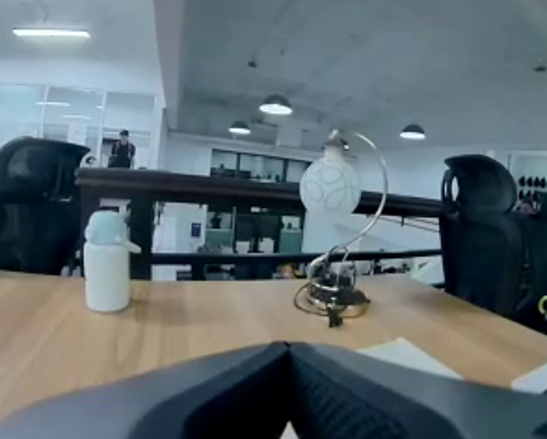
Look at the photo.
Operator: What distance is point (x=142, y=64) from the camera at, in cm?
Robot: 423.5 cm
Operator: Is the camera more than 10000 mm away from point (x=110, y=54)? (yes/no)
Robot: No
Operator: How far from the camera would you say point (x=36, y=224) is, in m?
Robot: 0.643 m
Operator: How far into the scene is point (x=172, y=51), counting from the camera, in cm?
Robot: 234.7 cm
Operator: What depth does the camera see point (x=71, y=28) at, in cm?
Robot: 344.7 cm
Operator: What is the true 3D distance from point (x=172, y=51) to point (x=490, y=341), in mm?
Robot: 3003 mm
